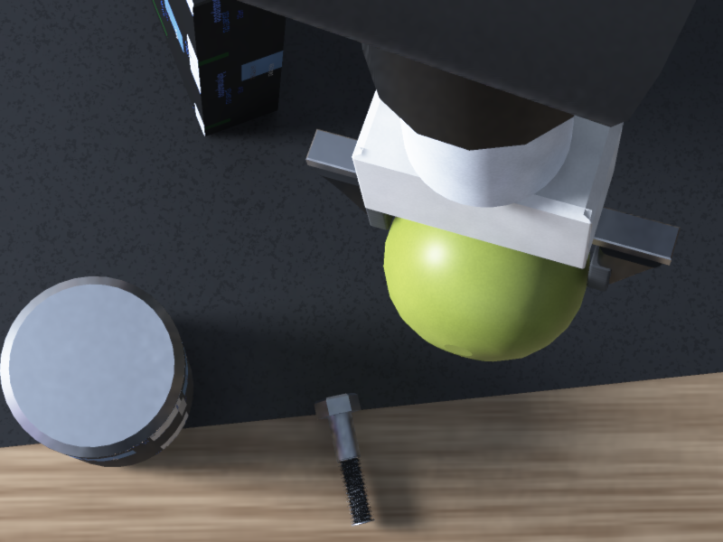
> In this photo, does the bolt located at 347,450 lie less than 50 cm from the point the shot was taken from?
A) Yes
B) No
B) No
> How much more remote from the camera is the surface at 237,486 than the surface at 144,413?
A) 10.7 cm
B) 2.4 cm
C) 5.1 cm
A) 10.7 cm
> Camera-wise, the surface at 376,107 or the can located at 98,372, which is closer?
A) the surface at 376,107
B) the can located at 98,372
A) the surface at 376,107
> What's the distance to the surface at 45,421 from the camera position?
A) 54.7 cm
B) 29.4 cm
A) 54.7 cm
